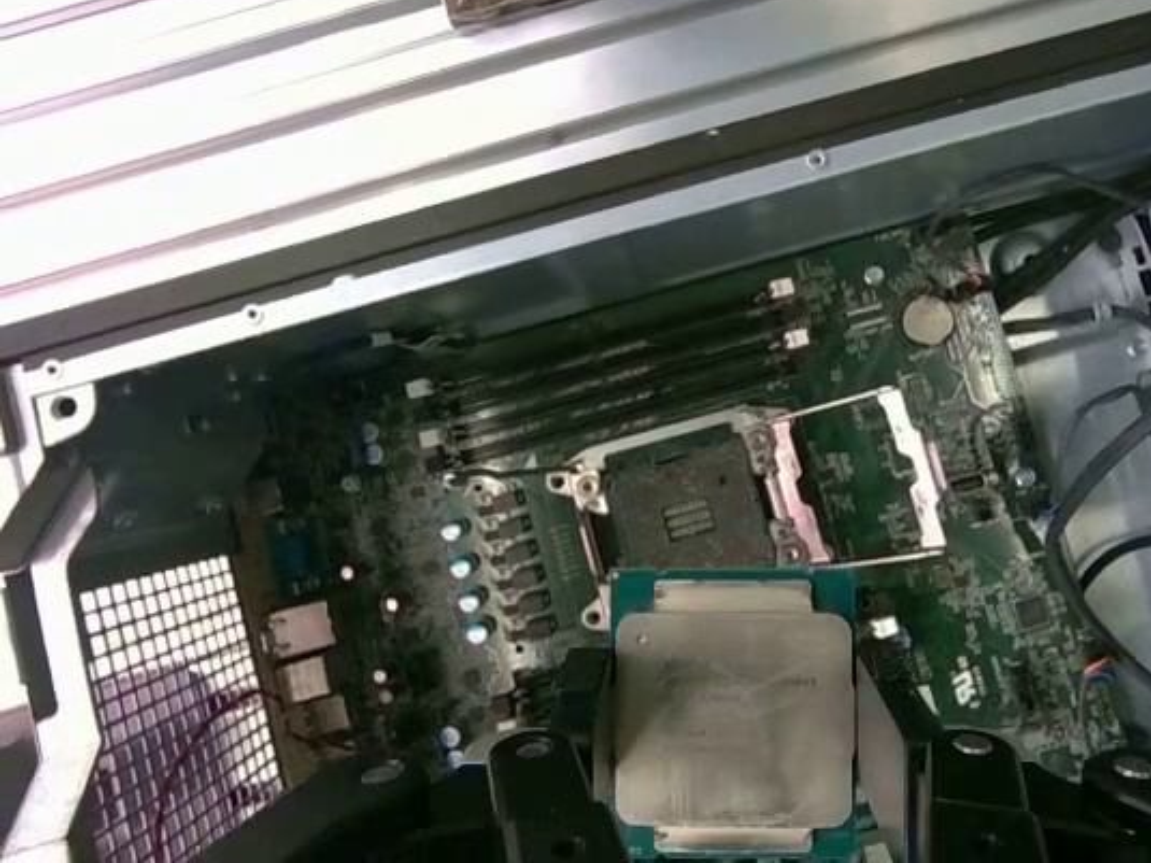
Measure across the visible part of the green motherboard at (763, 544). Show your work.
Physical size ≈ 28.2 cm
Endpoints: (335, 629), (1044, 489)
Apparent size = √((1044 - 335)² + (629 - 489)²) = 723 px
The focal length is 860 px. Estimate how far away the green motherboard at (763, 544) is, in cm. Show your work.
Depth = focal length × physical size / apparent size = 860 × 28.2 / 723 = 33.5 cm
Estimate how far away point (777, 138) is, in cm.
20.1
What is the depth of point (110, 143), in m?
0.380
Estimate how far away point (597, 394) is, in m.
0.344
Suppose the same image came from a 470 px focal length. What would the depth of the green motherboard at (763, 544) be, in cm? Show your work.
Depth = focal length × physical size / apparent size = 470 × 28.2 / 723 = 18.3 cm
